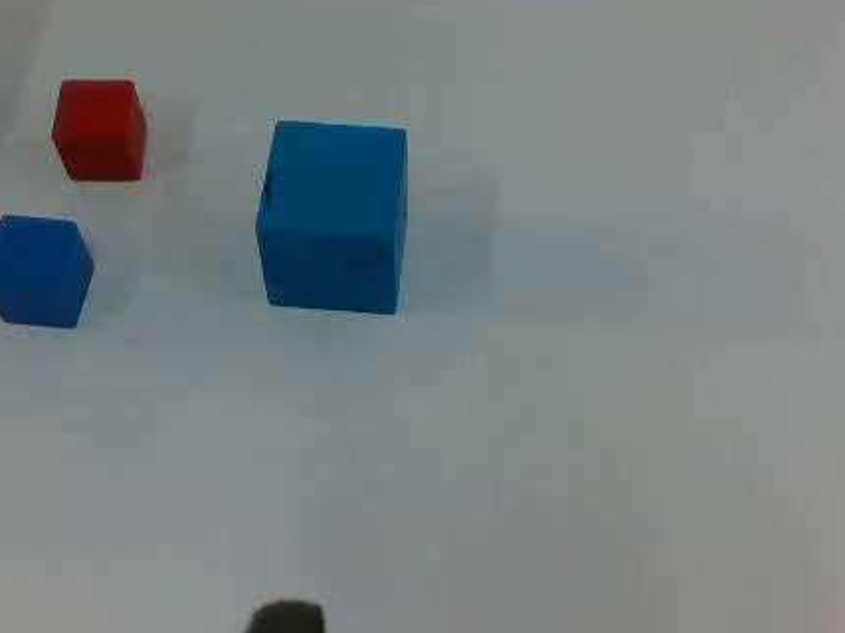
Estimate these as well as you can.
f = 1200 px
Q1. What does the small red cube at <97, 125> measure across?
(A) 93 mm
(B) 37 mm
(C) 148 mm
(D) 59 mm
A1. B

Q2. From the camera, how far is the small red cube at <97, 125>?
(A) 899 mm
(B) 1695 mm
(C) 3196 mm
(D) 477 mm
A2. D

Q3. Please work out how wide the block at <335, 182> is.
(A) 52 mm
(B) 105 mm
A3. A

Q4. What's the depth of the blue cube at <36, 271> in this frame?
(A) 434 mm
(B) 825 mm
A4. A

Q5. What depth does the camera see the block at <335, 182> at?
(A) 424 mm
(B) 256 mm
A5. A

